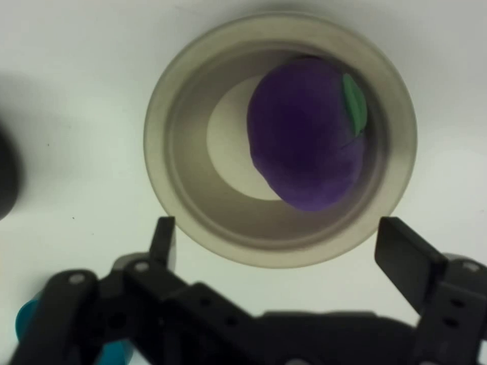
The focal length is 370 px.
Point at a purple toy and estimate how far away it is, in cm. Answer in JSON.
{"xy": [306, 114], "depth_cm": 18.8}
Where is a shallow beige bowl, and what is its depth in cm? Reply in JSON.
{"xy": [232, 214], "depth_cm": 27.4}
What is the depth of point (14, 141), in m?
0.303
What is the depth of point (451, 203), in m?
0.246
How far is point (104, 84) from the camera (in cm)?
26.7
